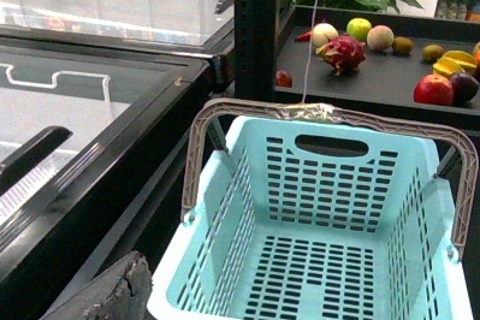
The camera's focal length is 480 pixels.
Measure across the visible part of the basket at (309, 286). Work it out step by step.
Physical size ≈ 28.6 cm
Edge pixels: (175, 236), (465, 286)
Size in pixels = √((465 - 175)² + (286 - 236)²) = 294 px
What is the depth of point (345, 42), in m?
1.368
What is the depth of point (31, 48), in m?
1.026
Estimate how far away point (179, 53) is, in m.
1.022
